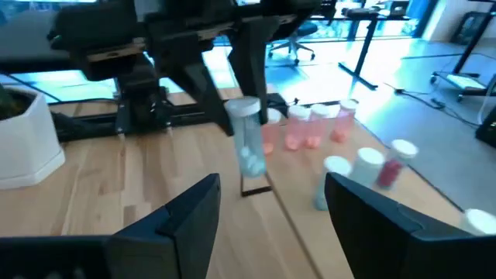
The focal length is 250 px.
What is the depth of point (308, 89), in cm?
276.7
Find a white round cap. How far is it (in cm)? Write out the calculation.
Position in the image: (243, 107)
Edge pixels: (227, 110), (260, 104)
Size in pixels = sqrt((260 - 227)^2 + (110 - 104)^2) = 34 px
True size ≈ 2.7 cm
Distance from the camera = focal length * true size / size in pixels = 250 * 2.7 / 34 = 19.9 cm
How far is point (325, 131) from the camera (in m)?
0.39
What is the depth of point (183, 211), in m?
0.07
